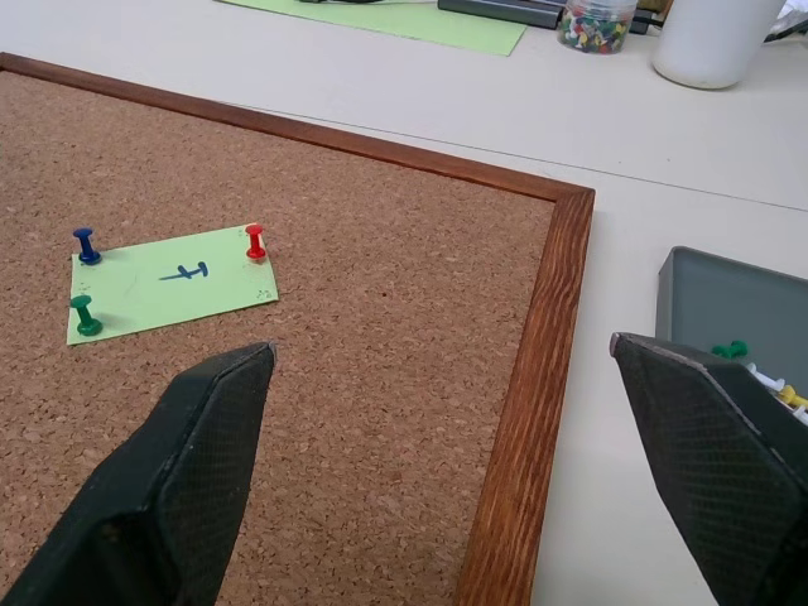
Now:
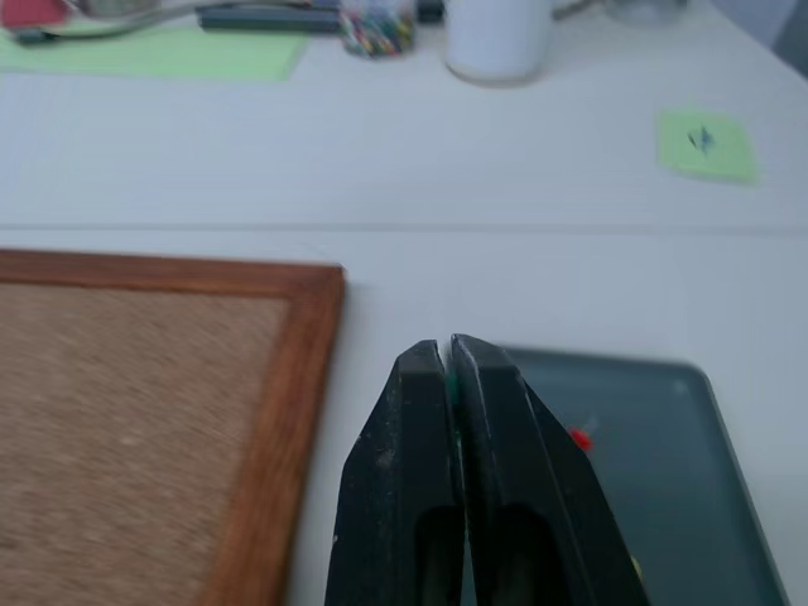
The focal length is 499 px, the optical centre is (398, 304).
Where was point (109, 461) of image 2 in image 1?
[440, 267]
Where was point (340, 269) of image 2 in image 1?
[593, 190]
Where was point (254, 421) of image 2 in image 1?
[539, 266]
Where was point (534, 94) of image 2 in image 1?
[736, 104]
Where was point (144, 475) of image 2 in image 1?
[465, 280]
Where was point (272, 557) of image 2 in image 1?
[566, 339]
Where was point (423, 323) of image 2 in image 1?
[649, 243]
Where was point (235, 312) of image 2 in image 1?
[512, 201]
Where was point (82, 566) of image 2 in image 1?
[435, 317]
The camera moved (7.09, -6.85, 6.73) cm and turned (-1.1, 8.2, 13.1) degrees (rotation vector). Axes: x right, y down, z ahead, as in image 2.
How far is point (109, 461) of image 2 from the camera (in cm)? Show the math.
In image 1: (440, 267)
Lens distortion: small
With the camera's turn undone = (440, 267) rotated by (1.1, -8.2, -13.1) degrees = (358, 257)
Disparity in x = 358 - 109 = 249 px
Pixels from centre = 358 - 398 = -40 px
Depth = (focal length * move right - pixels from centre * move ahead) / disparity = (499 * 7.09 - (-40) * 6.73) / 249 = (3537.91 - (-269.2)) / 249 = 3807.11 / 249 = 15.3 cm
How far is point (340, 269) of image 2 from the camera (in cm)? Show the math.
In image 1: (593, 190)
Lens distortion: small
With the camera's turn undone = (593, 190) rotated by (1.1, -8.2, -13.1) degrees = (486, 153)
Disparity in x = 486 - 340 = 146 px
Pixels from centre = 486 - 398 = 88 px
Depth = (focal length * move right - pixels from centre * move ahead) / disparity = (499 * 7.09 - 88 * 6.73) / 146 = (3537.91 - 592.24) / 146 = 2945.67 / 146 = 20.2 cm
